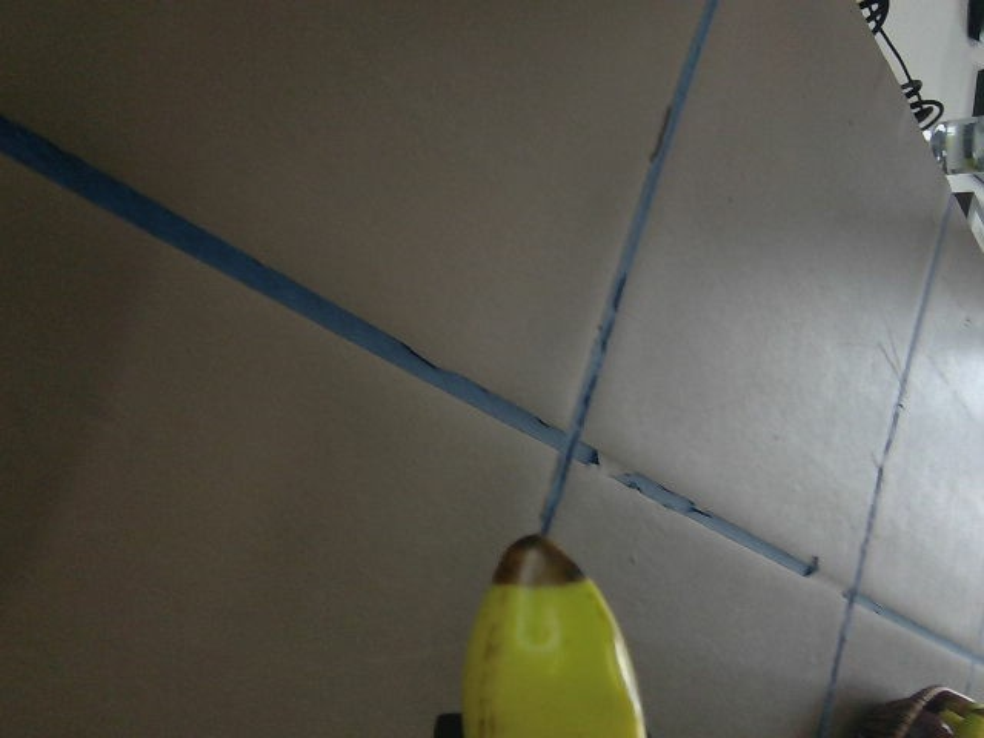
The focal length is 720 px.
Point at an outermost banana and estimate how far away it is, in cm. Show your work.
Position in the image: (548, 668)
Edge pixels: (472, 636), (620, 636)
Apparent size = 620 - 472 = 148 px
Real size ≈ 2.7 cm
Depth = focal length × real size / apparent size = 720 × 2.7 / 148 = 13.1 cm
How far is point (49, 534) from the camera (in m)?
0.223
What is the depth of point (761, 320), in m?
0.484
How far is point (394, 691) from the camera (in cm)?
31.4
